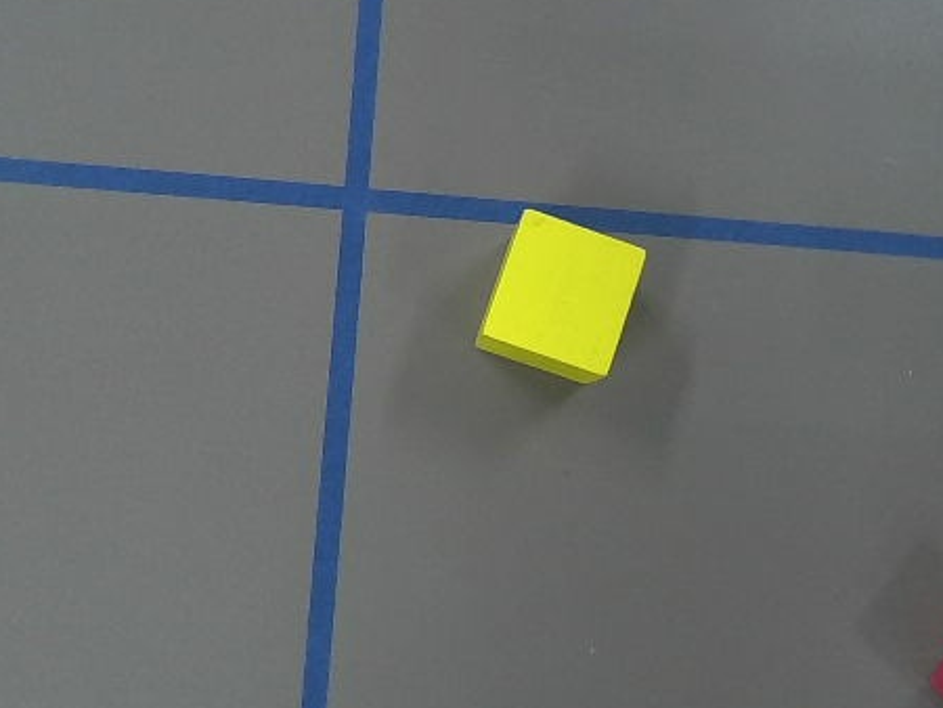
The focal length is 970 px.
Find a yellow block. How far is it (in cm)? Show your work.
Position in the image: (566, 283)
Edge pixels: (500, 277), (625, 320)
Size in the image = sqrt((625 - 500)**2 + (320 - 277)**2) = 132 px
True size ~ 4.9 cm
Distance = focal length * true size / size in the image = 970 * 4.9 / 132 = 36.0 cm
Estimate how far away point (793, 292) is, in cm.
41.8
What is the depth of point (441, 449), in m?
0.400
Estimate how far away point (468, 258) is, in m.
0.407
